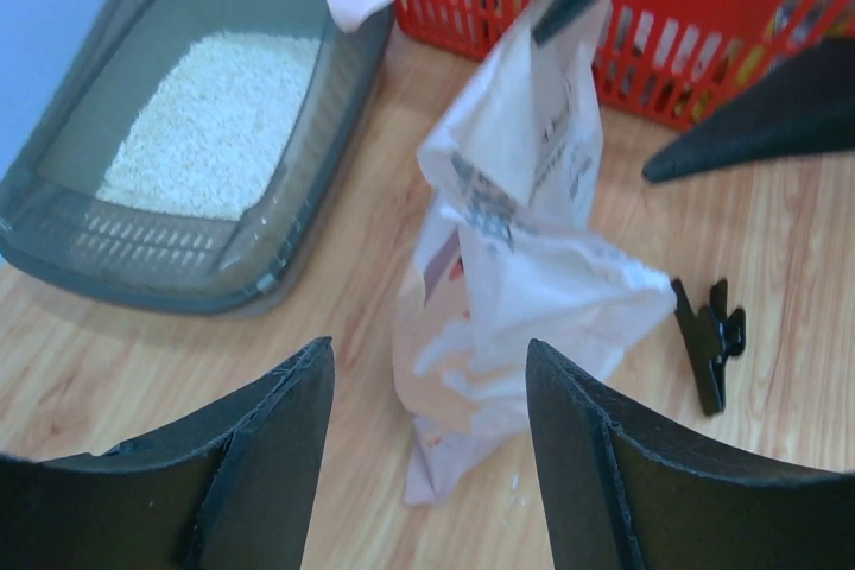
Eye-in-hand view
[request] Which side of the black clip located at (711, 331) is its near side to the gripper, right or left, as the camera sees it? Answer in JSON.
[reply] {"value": "left"}
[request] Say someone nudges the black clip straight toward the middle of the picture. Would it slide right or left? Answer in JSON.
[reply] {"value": "left"}
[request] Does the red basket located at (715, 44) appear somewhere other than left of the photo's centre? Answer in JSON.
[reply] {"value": "yes"}
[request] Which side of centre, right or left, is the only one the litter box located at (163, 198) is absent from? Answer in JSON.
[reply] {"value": "right"}
